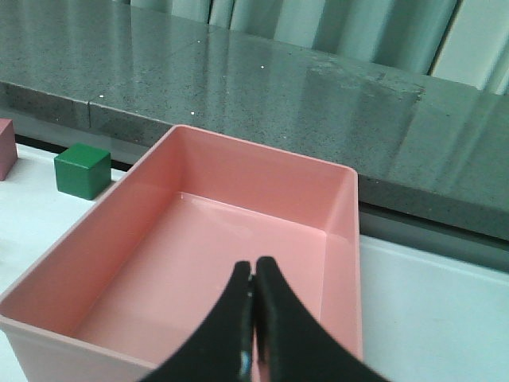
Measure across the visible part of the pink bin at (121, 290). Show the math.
Physical size ≈ 26.7 cm
Edges: (41, 256), (358, 248)
Size in the image = √((358 − 41)² + (256 − 248)²) = 317 px
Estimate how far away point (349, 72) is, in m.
0.92
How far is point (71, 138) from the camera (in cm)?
56.9
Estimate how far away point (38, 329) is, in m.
0.24
